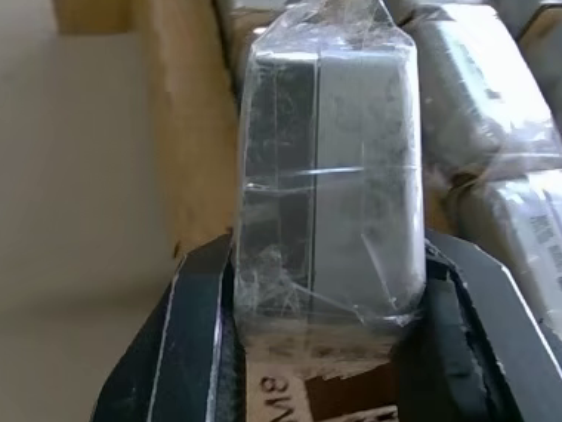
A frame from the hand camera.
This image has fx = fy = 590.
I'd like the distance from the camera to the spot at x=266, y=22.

The camera is 151mm from the spot at x=266, y=22.

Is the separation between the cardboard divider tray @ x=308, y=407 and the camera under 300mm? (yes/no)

yes

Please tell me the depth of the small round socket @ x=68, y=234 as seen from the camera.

No small round socket in view, so I can't say.

